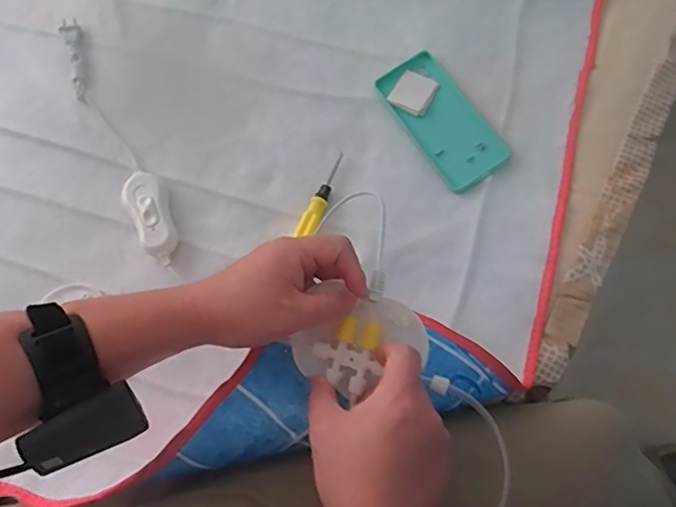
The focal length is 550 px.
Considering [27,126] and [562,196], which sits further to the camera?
[27,126]

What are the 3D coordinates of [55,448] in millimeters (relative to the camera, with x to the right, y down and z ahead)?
(-173, 120, 336)

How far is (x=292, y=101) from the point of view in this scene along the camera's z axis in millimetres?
631

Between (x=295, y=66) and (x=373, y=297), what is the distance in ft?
1.123

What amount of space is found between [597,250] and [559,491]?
23.9 cm

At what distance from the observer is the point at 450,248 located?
0.559 meters

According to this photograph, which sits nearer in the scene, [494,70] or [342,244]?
[342,244]

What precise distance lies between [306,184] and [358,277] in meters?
0.209

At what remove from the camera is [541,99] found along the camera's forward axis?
1.955 ft

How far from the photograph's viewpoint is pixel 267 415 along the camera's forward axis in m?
0.418

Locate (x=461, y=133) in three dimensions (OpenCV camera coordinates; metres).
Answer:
(0.134, -0.130, 0.597)

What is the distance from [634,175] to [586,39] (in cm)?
16.6

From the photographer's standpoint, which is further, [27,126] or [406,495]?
[27,126]

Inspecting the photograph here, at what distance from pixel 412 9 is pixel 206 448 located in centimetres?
52.8

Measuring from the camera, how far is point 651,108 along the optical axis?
1.883 ft

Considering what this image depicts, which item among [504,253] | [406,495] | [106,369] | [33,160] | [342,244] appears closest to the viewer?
[406,495]

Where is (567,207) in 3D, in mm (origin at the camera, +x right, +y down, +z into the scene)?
(231, -46, 552)

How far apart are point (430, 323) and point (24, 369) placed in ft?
0.976

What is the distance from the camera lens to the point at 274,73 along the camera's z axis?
0.643 meters

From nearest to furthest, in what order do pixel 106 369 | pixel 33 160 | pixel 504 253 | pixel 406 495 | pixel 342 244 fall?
pixel 406 495, pixel 106 369, pixel 342 244, pixel 504 253, pixel 33 160

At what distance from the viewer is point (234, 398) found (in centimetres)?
42.1

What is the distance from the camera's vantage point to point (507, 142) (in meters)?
0.590

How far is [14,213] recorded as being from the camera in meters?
0.597
